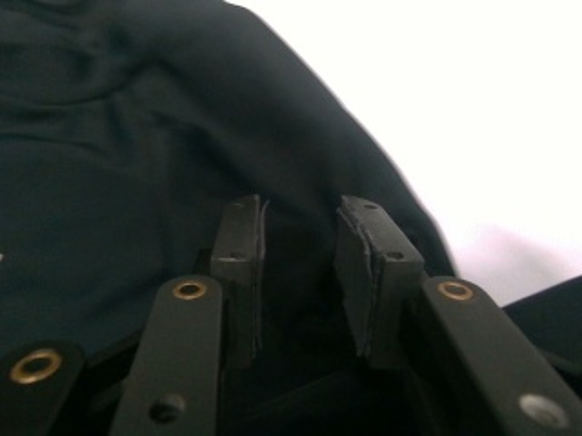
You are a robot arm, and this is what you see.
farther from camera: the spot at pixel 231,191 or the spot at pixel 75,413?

The spot at pixel 231,191.

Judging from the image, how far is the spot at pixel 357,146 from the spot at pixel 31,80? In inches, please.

5.3 in.

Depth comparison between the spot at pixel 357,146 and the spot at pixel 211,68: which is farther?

The spot at pixel 211,68.

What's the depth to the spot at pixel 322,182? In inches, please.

4.9 in.

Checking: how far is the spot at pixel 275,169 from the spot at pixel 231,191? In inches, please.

0.6 in.

